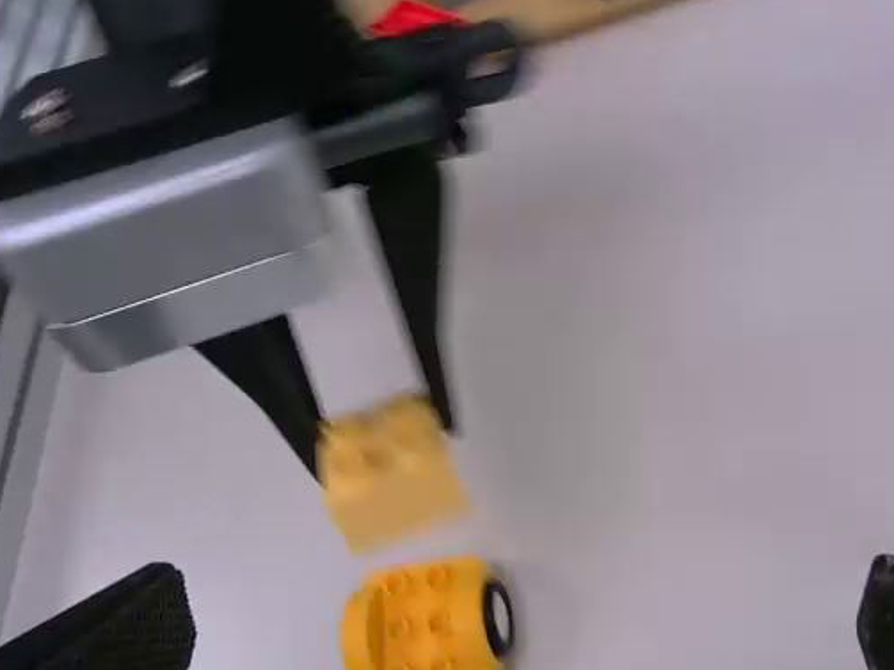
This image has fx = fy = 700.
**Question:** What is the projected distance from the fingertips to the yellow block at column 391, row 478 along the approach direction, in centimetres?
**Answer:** 7.1 centimetres.

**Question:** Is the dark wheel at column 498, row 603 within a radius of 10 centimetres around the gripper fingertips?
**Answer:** No.

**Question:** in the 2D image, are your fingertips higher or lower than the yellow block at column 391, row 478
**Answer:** Lower.

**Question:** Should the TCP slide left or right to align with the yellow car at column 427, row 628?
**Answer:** Left.

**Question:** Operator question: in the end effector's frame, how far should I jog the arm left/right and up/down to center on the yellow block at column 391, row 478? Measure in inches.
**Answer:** Left by 1.3 inches, down by 1.3 inches.

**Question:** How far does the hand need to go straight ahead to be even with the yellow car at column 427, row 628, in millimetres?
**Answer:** 112 millimetres.

